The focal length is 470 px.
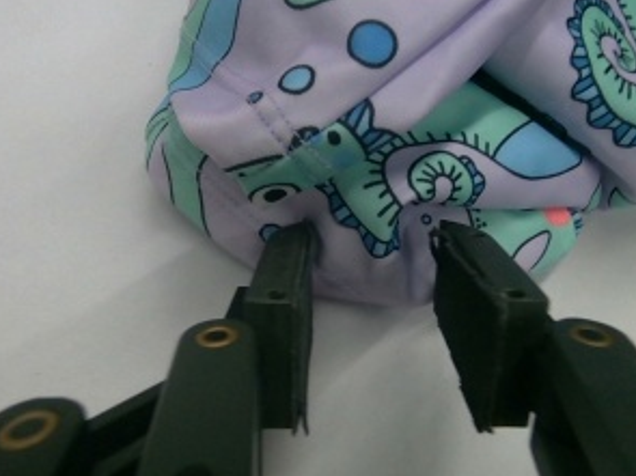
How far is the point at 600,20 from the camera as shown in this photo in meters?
0.105

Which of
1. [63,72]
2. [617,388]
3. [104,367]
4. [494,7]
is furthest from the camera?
[63,72]

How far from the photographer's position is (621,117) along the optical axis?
103 mm

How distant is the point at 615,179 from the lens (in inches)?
3.97

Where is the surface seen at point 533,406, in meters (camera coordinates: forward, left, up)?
(0.069, -0.032, -0.025)

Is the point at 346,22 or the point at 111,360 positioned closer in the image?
the point at 346,22

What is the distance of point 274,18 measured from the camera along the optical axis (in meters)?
0.077

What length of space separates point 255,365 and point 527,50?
0.235 ft

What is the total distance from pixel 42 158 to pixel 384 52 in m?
0.097

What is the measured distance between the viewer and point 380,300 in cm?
11.1

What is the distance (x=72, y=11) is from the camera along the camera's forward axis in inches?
5.88

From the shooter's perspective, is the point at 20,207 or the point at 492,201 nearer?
the point at 492,201

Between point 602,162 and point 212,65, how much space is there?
0.268 feet

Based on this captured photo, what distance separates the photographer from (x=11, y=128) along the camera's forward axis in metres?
0.126

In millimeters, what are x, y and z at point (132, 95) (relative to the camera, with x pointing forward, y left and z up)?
(138, 54, 42)

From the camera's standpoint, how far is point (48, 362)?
0.332ft

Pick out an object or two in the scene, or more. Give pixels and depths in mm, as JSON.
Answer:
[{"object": "cloth", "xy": [410, 106], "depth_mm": 75}]

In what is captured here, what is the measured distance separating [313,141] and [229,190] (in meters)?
0.022
